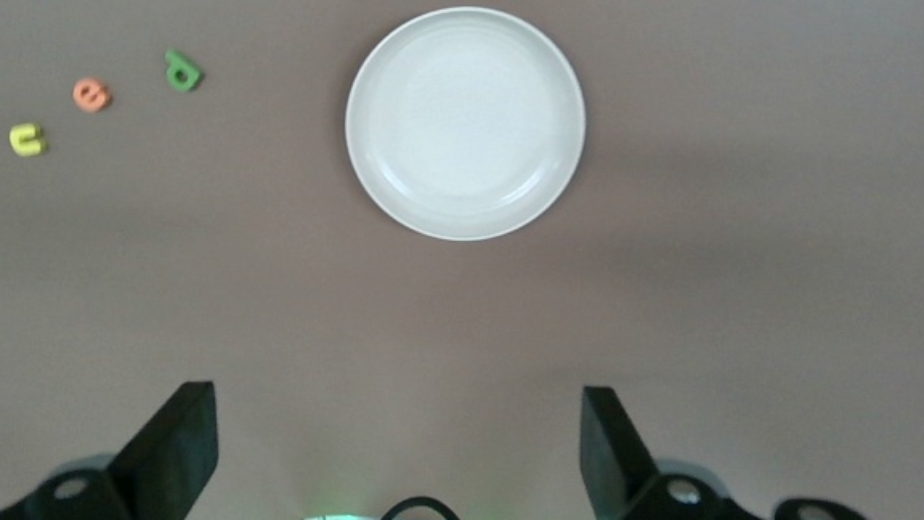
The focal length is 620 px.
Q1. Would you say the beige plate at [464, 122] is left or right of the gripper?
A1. right

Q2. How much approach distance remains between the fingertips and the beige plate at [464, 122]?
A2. 0.380 m

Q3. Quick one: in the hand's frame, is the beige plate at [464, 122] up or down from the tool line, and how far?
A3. 0.060 m up

